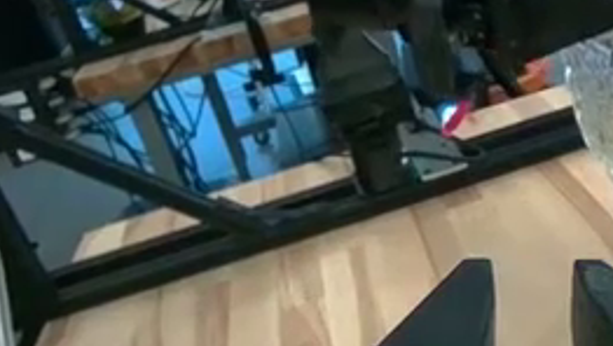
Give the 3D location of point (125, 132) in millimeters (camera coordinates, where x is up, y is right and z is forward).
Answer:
(98, -412, 1937)

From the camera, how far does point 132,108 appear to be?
1798mm

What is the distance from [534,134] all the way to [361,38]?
23.7cm

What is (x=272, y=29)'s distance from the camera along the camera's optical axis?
5.577ft

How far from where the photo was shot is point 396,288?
65.9cm

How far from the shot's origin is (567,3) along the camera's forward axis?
35.3cm

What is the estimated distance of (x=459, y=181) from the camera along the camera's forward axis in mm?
782

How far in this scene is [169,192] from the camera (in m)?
0.770

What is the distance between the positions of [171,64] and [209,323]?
1112mm

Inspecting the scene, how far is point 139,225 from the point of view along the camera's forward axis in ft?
3.060

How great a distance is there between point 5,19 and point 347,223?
1713mm

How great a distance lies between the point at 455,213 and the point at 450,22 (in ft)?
1.359

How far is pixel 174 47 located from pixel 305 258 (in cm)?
109.9

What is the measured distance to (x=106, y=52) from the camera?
1866 mm

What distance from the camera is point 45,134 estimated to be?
2.462ft

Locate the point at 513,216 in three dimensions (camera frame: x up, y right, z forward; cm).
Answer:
(-4.1, 19.6, 70.1)

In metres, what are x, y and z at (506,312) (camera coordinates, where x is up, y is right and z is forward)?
(-0.109, 0.156, 0.577)

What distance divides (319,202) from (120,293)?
0.214 m
